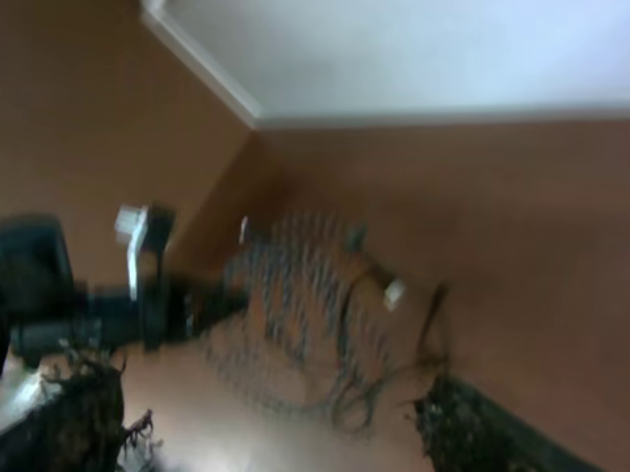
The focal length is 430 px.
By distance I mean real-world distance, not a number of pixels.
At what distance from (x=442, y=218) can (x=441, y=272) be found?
88mm

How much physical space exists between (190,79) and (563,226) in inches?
32.73

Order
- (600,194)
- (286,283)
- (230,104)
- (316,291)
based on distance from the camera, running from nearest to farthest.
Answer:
1. (600,194)
2. (316,291)
3. (286,283)
4. (230,104)

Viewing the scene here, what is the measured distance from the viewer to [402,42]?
612mm

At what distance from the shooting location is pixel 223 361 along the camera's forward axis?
28.22 inches

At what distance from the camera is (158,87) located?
3.097ft

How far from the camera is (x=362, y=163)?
79.8cm

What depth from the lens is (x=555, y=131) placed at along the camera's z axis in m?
0.595

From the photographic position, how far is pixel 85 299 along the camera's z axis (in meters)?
0.354

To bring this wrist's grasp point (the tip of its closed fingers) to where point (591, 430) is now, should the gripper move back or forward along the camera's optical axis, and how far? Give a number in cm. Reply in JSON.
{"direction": "forward", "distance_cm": 30.2}

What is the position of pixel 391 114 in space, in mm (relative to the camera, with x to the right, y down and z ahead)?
(137, -219, 781)

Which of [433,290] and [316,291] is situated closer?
[433,290]

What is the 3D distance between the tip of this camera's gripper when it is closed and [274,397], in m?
0.559

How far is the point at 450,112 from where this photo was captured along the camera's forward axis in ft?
2.266

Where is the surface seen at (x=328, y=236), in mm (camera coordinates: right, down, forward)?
(22, 1, 739)

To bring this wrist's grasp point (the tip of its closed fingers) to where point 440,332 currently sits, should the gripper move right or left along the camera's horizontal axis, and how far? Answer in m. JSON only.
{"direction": "right", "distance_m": 0.158}

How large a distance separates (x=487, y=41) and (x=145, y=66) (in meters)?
0.712

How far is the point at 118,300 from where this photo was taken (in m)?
0.363

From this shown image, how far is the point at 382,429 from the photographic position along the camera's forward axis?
50.1 centimetres

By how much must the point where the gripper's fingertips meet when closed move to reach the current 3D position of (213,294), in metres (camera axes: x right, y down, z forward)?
(-0.091, 0.022, 0.313)

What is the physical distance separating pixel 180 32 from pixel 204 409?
2.561 ft

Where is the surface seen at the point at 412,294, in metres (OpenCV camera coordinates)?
(0.128, 0.078, 0.580)

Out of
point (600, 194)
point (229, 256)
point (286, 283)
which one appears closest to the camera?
point (600, 194)

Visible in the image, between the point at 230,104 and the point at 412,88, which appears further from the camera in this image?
the point at 230,104

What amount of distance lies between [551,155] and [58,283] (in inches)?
23.23

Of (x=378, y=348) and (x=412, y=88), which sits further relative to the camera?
(x=412, y=88)

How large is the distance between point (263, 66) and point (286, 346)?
1.845 ft
